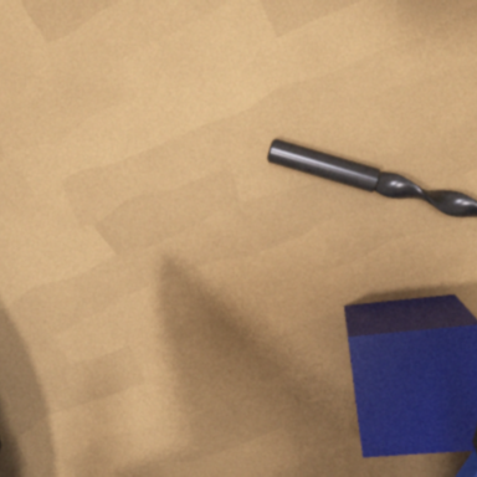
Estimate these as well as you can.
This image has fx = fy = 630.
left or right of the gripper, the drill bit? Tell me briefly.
Right, as far as I can tell.
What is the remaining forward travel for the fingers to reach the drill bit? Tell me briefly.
The drill bit: 6.9 centimeters.
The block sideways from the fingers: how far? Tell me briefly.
Best guess: 4.1 centimeters to the right.
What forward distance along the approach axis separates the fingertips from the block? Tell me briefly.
Still 2.9 centimeters.
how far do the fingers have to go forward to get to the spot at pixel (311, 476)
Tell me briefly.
4.1 centimeters.
